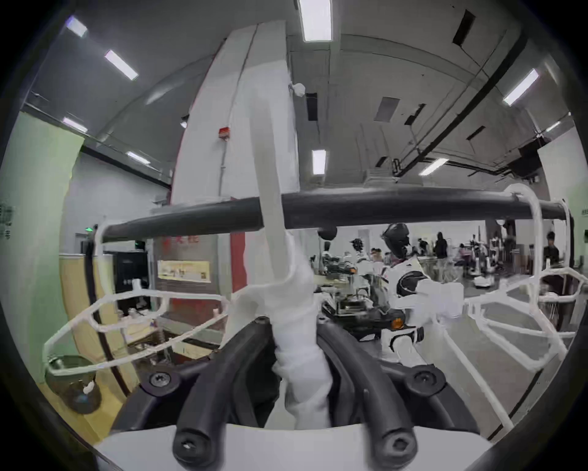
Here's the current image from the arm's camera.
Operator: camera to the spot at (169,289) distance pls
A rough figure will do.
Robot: Its depth is about 90 cm.
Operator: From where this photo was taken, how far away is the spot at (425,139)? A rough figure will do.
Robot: I'd estimate 339 cm.
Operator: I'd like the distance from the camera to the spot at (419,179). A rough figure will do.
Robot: 426 cm or so.
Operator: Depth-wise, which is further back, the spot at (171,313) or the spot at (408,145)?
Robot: Farther: the spot at (408,145)
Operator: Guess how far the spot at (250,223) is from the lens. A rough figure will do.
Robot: The spot at (250,223) sits about 11 cm away.
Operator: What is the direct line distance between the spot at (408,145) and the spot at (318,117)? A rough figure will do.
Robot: About 281 cm, straight-line.
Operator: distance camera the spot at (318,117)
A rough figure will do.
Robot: Depth: 374 cm.
